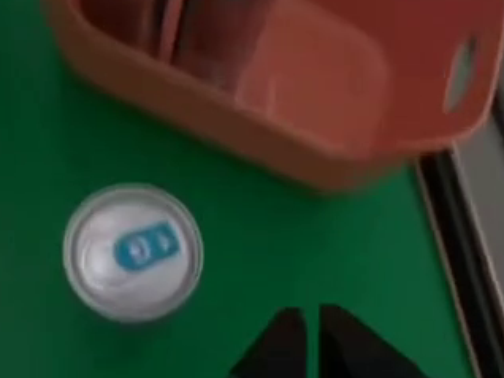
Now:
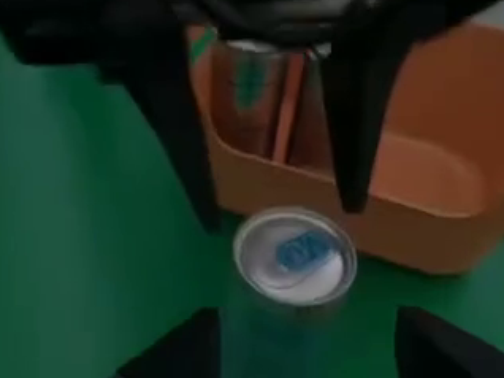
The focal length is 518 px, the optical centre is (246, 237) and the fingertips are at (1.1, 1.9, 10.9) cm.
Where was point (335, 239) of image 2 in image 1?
[186, 230]
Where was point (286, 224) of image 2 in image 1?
[126, 205]
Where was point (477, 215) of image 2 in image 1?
[364, 160]
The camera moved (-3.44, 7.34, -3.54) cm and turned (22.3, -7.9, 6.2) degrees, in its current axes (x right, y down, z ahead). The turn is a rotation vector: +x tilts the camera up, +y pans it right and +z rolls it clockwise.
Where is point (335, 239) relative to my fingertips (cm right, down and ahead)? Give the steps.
In image 1: (186, 230)
Lens distortion: small
Without the rotation = (186, 230) rotated by (-22.3, 7.9, -6.2) degrees = (268, 444)
Parallax in y = 444 - 239 = 205 px
Pixels from centre = 444 - 237 = 207 px
Depth = (focal length * move down - pixels from centre * move ahead) / parallax = (518 * 7.34 - 207 * (-3.54)) / 205 = (3802.12 - (-732.78)) / 205 = 4534.9 / 205 = 22.1 cm
Right of the camera = (x - centre x) * depth / focal length = (335 - 246) * 22.1 / 518 = 3.8 cm
Down from the camera = (y - centre y) * depth / focal length = (239 - 237) * 22.1 / 518 = 0.1 cm
Offset = (right, down, depth) - fingertips = (3.8, 0.1, 22.1) - (1.1, 1.9, 10.9) = (2.7, -1.8, 11.2) cm
Between the fingers? no
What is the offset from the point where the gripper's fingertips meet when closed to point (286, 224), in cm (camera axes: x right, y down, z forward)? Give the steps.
In image 1: (126, 205)
Lens distortion: small
Without the rotation = (126, 205) rotated by (-22.3, 7.9, -6.2) degrees = (204, 421)
Parallax in y = 421 - 224 = 197 px
Pixels from centre = 421 - 237 = 184 px
Depth = (focal length * move down - pixels from centre * move ahead) / parallax = (518 * 7.34 - 184 * (-3.54)) / 197 = (3802.12 - (-651.36)) / 197 = 4453.48 / 197 = 22.6 cm
Right of the camera = (x - centre x) * depth / focal length = (286 - 246) * 22.6 / 518 = 1.7 cm
Down from the camera = (y - centre y) * depth / focal length = (224 - 237) * 22.6 / 518 = -0.6 cm
Offset = (right, down, depth) - fingertips = (1.7, -0.6, 22.6) - (1.1, 1.9, 10.9) = (0.6, -2.5, 11.7) cm
Between the fingers? no
